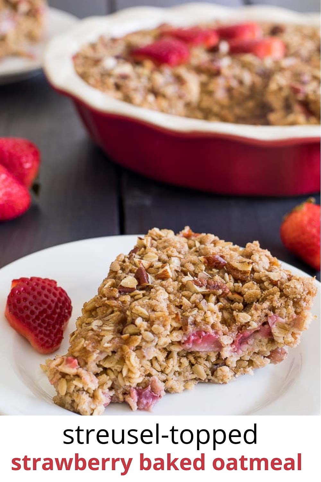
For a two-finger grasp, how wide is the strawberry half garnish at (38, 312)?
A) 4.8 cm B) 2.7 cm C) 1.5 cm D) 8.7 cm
B) 2.7 cm
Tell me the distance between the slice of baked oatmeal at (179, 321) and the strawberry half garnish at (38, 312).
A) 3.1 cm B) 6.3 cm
B) 6.3 cm
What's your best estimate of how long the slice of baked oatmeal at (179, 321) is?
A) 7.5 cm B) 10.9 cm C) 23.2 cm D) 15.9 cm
B) 10.9 cm
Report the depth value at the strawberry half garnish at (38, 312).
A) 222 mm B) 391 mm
B) 391 mm
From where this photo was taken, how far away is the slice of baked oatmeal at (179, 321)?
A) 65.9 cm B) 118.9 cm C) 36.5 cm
C) 36.5 cm
